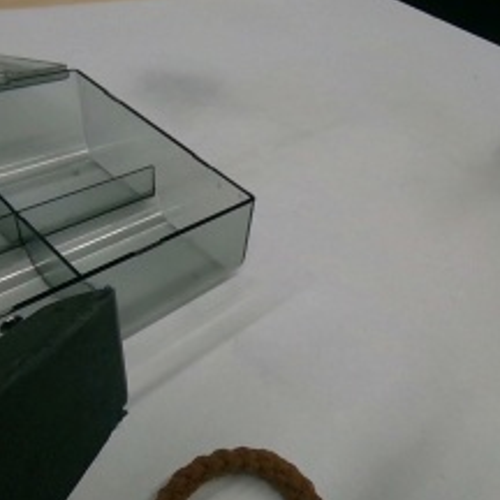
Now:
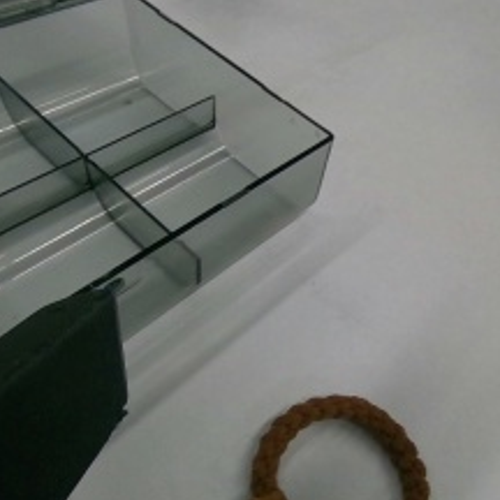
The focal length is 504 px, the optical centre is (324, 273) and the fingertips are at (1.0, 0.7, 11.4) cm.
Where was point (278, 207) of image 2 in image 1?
[206, 267]
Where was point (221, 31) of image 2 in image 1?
[175, 117]
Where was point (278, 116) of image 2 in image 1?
[209, 183]
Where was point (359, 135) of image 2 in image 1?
[296, 208]
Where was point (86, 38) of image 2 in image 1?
[41, 117]
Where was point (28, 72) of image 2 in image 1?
out of view
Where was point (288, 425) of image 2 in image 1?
[188, 477]
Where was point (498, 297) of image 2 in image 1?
[425, 357]
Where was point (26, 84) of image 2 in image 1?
out of view
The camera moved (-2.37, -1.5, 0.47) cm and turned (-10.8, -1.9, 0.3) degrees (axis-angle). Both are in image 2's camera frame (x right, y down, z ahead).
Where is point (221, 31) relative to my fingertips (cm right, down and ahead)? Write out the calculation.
In image 1: (175, 117)
Lens distortion: small
Without the rotation = (175, 117) rotated by (10.8, 1.9, -0.3) degrees = (181, 8)
Disparity in x = 181 - 221 = -40 px
Pixels from centre = 181 - 324 = -143 px
Depth = (focal length · move right - pixels from centre · move ahead) / disparity = (504 · (-2.37) - (-143) · 0.47) / (-40) = (-1194.48 - (-67.21)) / (-40) = -1127.27 / (-40) = 28.2 cm
Right of the camera ≈ -5.8 cm
Down from the camera ≈ -13.7 cm
From the fingertips = (right, down, depth) - fingertips = (-5.8, -13.7, 28.2) - (1.0, 0.7, 11.4) = (-6.8, -14.4, 16.8) cm
Is that point where the fingertips would close? no
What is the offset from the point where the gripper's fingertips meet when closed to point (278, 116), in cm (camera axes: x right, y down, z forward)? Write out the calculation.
In image 1: (209, 183)
Lens distortion: small
Without the rotation = (209, 183) rotated by (10.8, 1.9, -0.3) degrees = (220, 82)
Disparity in x = 220 - 278 = -58 px
Pixels from centre = 220 - 324 = -104 px
Depth = (focal length · move right - pixels from centre · move ahead) / disparity = (504 · (-2.37) - (-104) · 0.47) / (-58) = (-1194.48 - (-48.88)) / (-58) = -1145.6 / (-58) = 19.8 cm
Right of the camera = (x - centre x) · depth / focal length = (278 - 324) · 19.8 / 504 = -1.8 cm
Down from the camera = (y - centre y) · depth / focal length = (116 - 273) · 19.8 / 504 = -6.2 cm
From the fingertips = (right, down, depth) - fingertips = (-1.8, -6.2, 19.8) - (1.0, 0.7, 11.4) = (-2.8, -6.9, 8.4) cm
Is that point where the fingertips would close? no
